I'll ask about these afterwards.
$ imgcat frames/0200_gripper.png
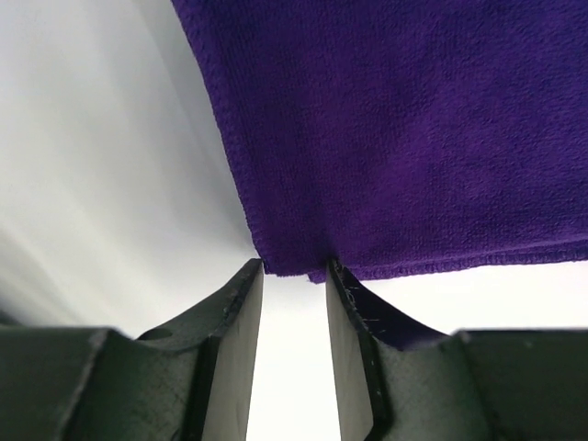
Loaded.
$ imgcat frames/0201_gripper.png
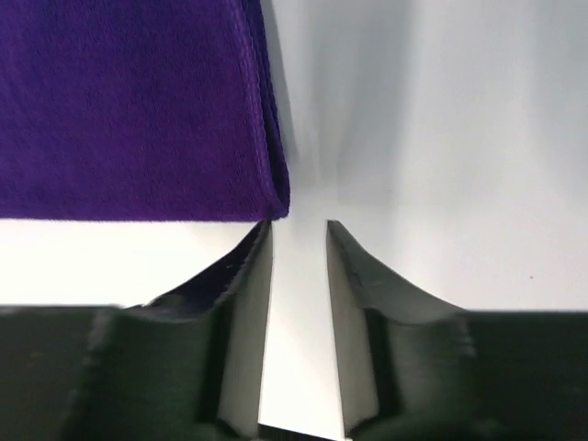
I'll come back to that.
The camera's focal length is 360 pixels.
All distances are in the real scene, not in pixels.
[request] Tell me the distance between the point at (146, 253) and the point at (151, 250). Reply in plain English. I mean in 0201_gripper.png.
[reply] The point at (146, 253) and the point at (151, 250) sit about 6mm from each other.
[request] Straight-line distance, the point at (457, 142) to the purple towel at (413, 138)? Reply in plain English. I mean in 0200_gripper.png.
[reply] The direct distance between the point at (457, 142) and the purple towel at (413, 138) works out to 13mm.
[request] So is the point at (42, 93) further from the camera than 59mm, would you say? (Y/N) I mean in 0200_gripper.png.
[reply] Y
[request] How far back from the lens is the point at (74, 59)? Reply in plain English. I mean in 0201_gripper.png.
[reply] From where the picture was taken, the point at (74, 59) is about 153mm away.
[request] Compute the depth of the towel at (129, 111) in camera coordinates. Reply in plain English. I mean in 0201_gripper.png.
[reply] From where the picture was taken, the towel at (129, 111) is about 158mm away.
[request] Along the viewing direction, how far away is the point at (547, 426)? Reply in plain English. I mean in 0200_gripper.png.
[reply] The camera is separated from the point at (547, 426) by 29mm.
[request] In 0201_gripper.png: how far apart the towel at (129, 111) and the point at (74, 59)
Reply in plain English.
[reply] The estimated distance from the point at (74, 59) to the towel at (129, 111) is 30mm.
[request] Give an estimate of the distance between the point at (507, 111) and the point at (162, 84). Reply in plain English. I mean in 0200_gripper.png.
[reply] The segment joining the point at (507, 111) and the point at (162, 84) has a length of 110mm.
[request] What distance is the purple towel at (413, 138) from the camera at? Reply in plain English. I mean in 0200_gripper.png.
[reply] The scene depth at the purple towel at (413, 138) is 110mm.
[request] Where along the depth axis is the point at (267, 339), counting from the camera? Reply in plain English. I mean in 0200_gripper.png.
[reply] From where the picture was taken, the point at (267, 339) is about 188mm away.
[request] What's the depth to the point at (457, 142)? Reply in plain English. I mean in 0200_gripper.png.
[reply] The point at (457, 142) has a depth from the camera of 110mm.
